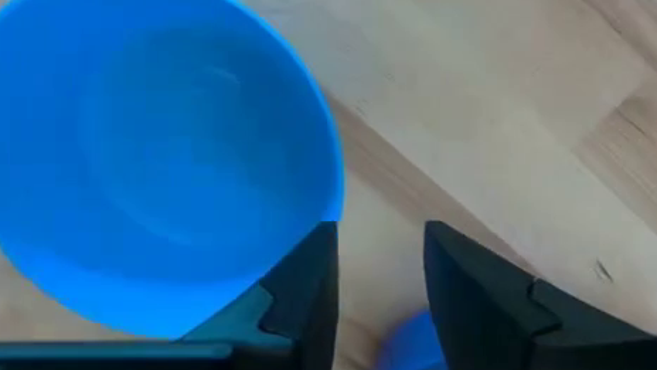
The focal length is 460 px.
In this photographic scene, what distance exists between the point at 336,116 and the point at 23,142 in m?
0.109

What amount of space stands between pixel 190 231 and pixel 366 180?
78mm

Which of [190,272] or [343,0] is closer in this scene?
[343,0]

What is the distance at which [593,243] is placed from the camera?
0.185 meters

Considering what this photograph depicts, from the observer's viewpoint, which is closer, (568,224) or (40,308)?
(568,224)

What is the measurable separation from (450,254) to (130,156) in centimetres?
14.9

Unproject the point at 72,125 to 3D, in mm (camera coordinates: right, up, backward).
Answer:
(-97, 23, -177)

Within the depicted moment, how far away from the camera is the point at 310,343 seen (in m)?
0.068

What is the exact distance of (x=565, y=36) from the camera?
0.159 m

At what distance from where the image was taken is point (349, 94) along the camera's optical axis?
0.174m

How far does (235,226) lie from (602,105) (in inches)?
5.96

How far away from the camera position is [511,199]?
182mm

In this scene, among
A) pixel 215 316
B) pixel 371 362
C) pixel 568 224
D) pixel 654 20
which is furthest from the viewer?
pixel 371 362

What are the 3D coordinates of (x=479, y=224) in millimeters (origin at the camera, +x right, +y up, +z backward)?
(62, -16, -187)

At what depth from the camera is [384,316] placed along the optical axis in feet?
0.681

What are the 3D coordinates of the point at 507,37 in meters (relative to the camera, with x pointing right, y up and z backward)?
(0.064, 0.053, -0.161)

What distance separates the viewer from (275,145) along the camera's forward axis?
0.602 feet

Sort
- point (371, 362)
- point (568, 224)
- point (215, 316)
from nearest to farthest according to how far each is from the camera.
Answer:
point (215, 316) → point (568, 224) → point (371, 362)

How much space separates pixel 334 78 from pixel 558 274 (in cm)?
12.4

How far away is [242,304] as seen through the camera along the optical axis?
6.9 cm

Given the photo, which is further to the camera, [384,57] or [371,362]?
[371,362]

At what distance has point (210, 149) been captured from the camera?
7.37 inches

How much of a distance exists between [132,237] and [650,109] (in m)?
0.206
